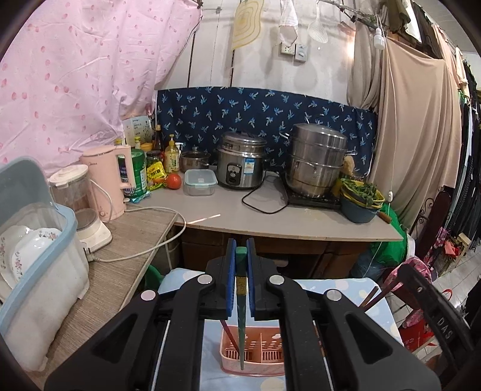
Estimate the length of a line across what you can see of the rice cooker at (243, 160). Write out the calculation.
Physical size ≈ 22.4 cm
Endpoints: (218, 158), (263, 162)
Size in pixels = √((263 − 218)² + (162 − 158)²) = 45 px
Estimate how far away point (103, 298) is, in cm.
28.4
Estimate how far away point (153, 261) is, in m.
0.694
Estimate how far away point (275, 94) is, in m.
0.959
